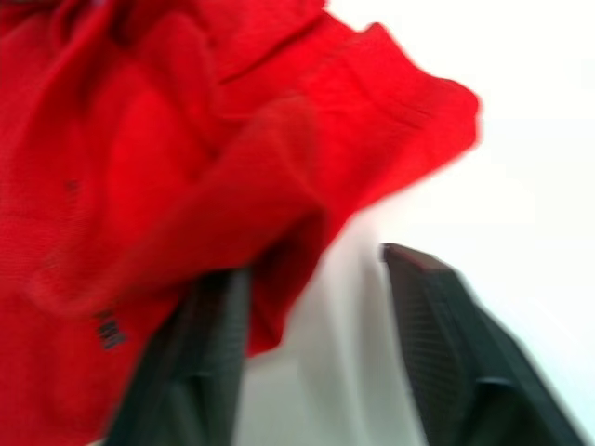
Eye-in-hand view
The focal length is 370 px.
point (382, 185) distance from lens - 10.0 cm
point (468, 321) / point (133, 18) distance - 13.5 cm
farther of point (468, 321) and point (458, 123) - Point (458, 123)
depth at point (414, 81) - 11.3 cm
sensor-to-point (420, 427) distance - 7.5 cm
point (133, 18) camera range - 12.3 cm
